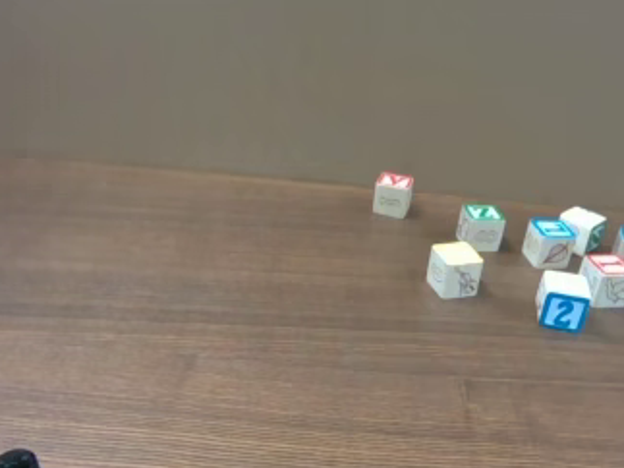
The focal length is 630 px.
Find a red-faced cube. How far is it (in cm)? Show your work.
Pixel: (609, 271)
Edges: (608, 254), (608, 306)
Span in pixels = 306 − 254 = 52 px
Physical span ≈ 3.9 cm
Distance from the camera = focal length × physical span ÷ span in pixels = 630 × 3.9 ÷ 52 = 47.2 cm
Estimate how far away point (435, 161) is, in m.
0.616
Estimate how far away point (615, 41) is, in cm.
55.6
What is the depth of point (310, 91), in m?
0.583
